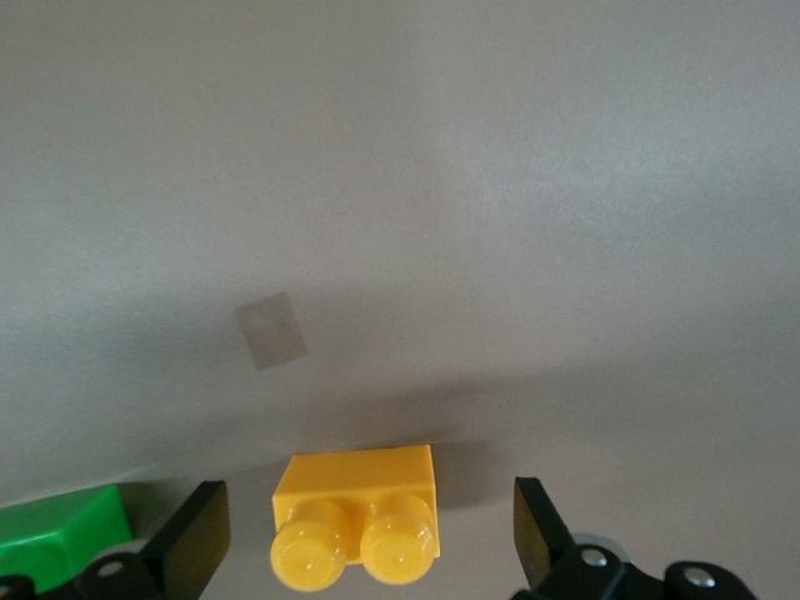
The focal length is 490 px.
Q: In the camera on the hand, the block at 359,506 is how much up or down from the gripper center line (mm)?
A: down 16 millimeters
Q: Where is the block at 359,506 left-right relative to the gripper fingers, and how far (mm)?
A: left 7 millimeters
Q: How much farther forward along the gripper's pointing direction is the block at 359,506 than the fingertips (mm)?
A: 19 millimeters
